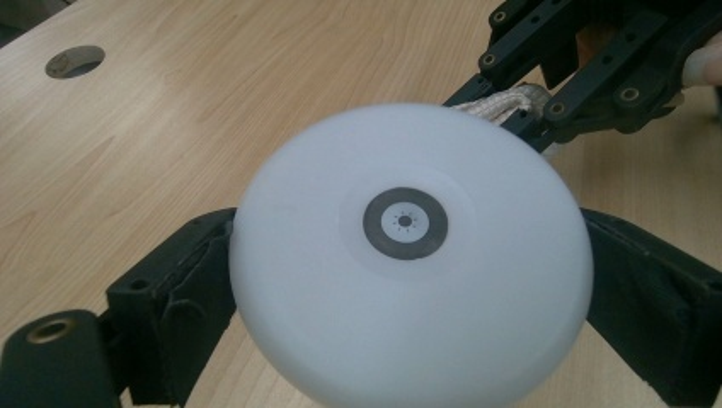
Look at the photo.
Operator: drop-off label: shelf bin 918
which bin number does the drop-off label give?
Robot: the label gives bin 918.
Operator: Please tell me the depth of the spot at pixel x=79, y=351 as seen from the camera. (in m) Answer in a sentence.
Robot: The spot at pixel x=79, y=351 sits about 0.052m away.
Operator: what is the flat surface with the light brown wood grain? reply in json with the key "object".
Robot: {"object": "table"}
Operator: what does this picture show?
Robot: a gripper's black fingers are holding a round white object with a dark ring in its middle over a wooden table, with another black gripper holding something pale and fabric-like behind it.
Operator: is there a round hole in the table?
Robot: yes, there's a round hole near the top left of the table.
